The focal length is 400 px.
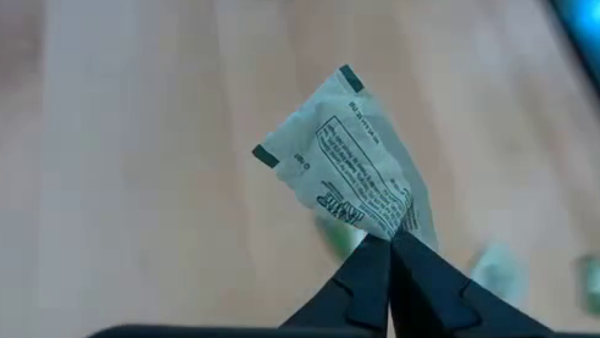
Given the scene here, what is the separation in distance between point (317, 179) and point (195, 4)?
207 mm

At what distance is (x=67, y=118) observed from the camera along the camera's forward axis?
20.9cm

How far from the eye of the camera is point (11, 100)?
206 millimetres

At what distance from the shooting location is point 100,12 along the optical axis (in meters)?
0.240

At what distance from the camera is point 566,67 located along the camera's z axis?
0.345 metres

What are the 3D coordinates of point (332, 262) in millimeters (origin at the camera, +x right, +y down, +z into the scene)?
(18, 51, 211)

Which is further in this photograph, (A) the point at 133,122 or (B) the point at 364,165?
(A) the point at 133,122

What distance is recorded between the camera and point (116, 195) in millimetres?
199

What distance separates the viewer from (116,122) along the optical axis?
0.704 feet

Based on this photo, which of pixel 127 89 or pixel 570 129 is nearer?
pixel 127 89

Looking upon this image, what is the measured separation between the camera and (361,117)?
0.101m

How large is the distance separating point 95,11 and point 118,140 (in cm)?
8.5

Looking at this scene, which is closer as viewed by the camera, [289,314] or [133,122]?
[289,314]

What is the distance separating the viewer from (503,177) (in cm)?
26.8

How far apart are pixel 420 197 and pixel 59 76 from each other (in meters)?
0.201

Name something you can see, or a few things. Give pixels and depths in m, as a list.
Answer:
- pale green foil-wrapped packet [350,160]: 0.100 m

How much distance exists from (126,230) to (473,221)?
20.1cm

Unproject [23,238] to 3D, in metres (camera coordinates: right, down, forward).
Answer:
(-0.119, 0.030, 0.182)
